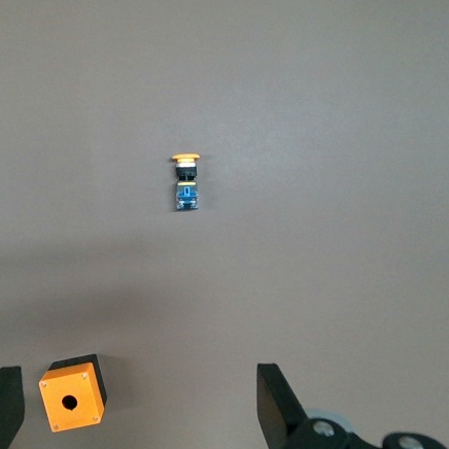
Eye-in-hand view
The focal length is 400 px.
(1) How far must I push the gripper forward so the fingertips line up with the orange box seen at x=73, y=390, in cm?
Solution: 37.1 cm
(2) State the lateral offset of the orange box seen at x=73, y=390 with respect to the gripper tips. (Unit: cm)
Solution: 11.5 cm left
